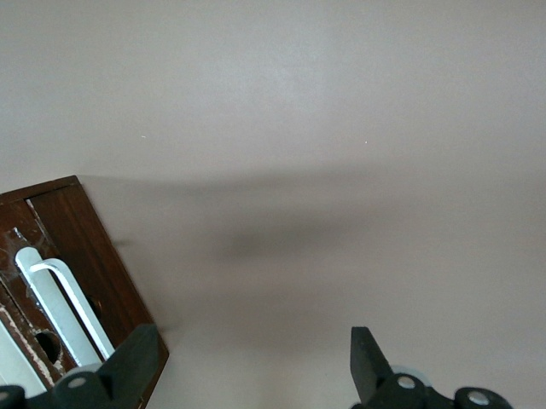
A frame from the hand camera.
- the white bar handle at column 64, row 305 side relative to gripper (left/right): left
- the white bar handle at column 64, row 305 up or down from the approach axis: down
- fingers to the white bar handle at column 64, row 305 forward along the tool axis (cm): 21
